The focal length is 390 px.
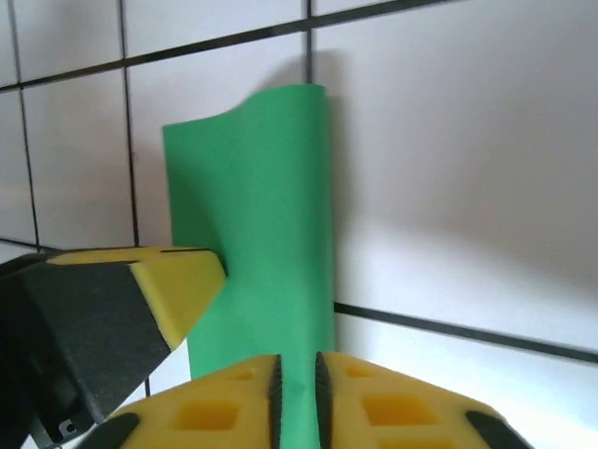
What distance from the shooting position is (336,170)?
0.14 meters

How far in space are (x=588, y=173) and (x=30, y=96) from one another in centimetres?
27.5

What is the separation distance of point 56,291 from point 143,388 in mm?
110

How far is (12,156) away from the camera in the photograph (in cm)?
24.9

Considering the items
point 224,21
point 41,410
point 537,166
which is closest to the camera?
point 537,166

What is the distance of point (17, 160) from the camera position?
9.69 inches

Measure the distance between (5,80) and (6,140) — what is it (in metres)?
0.04

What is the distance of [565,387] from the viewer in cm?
11.1

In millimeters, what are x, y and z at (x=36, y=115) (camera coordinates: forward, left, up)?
(228, 156, 65)

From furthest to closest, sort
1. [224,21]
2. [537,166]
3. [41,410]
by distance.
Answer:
[224,21] > [41,410] > [537,166]

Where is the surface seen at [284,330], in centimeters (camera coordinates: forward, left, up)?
(14.3, 0.5, -3.9)

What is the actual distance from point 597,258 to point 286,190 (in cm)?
9.0

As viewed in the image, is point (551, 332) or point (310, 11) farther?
point (310, 11)

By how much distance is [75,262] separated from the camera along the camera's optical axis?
13.4cm

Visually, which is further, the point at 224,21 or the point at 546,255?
the point at 224,21

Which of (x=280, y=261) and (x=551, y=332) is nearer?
(x=551, y=332)

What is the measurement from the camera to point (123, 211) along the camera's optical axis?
0.652ft

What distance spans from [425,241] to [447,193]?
17 millimetres

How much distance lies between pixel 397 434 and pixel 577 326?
79 mm

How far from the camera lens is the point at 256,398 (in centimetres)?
6.9

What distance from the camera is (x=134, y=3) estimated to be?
175mm

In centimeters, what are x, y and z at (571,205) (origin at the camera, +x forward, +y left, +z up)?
(10.5, -7.3, 0.5)

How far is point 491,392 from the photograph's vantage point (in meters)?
0.12
